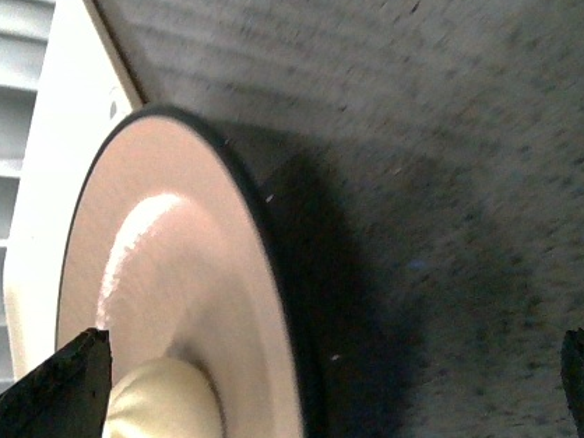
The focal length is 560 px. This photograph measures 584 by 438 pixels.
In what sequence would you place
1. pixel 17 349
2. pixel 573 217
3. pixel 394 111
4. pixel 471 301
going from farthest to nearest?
pixel 17 349 → pixel 394 111 → pixel 471 301 → pixel 573 217

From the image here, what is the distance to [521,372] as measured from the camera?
0.436 ft

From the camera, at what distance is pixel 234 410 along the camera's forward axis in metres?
0.194

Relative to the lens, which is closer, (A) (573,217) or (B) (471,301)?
(A) (573,217)

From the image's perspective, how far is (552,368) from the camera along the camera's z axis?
12.7cm

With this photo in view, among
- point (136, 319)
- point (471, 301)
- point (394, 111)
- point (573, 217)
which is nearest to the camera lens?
point (573, 217)

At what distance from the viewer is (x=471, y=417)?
0.469 feet

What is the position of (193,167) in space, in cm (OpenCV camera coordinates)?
(-3.2, -1.7, 18.0)

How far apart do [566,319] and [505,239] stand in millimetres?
23

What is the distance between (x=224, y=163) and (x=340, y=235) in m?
0.052

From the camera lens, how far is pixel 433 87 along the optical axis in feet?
0.520

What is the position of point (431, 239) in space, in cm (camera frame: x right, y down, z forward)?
(3.9, 0.6, 15.6)

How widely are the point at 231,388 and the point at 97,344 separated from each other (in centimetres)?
11.0

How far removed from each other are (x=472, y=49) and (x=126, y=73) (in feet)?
0.851

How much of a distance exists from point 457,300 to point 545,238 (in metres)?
0.029

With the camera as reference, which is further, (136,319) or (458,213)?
(136,319)

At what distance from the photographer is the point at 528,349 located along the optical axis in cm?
13.2

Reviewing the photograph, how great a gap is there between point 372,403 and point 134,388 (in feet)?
0.271

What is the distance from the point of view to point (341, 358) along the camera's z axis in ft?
0.601

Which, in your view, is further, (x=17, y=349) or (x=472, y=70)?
(x=17, y=349)

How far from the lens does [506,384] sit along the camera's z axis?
13.6 cm

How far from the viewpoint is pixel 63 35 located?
484 mm

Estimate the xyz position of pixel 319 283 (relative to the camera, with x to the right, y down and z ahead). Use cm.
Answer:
(0.9, 2.2, 19.4)
